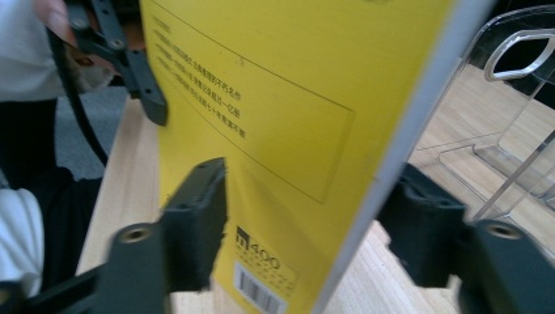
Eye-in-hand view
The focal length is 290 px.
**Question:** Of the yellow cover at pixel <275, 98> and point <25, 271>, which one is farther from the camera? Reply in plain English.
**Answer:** Of the two, point <25, 271> and the yellow cover at pixel <275, 98>, the farther is point <25, 271>.

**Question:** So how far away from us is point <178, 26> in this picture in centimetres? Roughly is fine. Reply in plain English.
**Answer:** From the viewpoint of this photo, point <178, 26> is 12 centimetres away.

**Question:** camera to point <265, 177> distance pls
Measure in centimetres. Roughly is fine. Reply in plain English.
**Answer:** Point <265, 177> sits 11 centimetres from the camera.

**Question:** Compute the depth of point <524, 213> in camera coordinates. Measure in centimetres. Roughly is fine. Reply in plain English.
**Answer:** Point <524, 213> has a depth from the camera of 26 centimetres.

